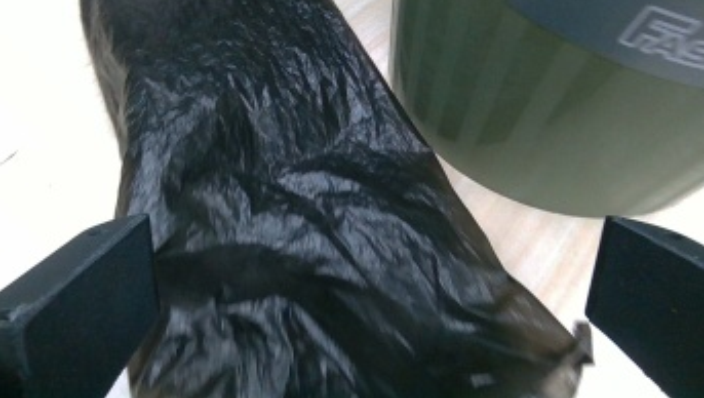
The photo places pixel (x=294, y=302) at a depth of 12.5 cm.
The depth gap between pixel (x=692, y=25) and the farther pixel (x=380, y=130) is 6.0 cm.
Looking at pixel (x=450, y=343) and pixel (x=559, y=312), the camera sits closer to pixel (x=450, y=343).
